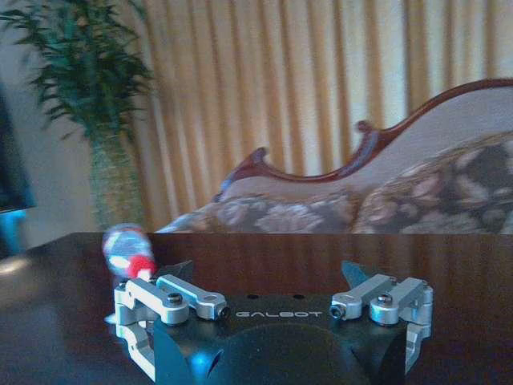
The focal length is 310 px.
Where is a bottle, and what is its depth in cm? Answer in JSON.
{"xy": [129, 251], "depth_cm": 44.7}
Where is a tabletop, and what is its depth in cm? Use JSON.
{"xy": [280, 257], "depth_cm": 47.2}
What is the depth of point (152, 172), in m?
2.74
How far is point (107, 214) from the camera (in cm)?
215.2
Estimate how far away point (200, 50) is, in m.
2.34
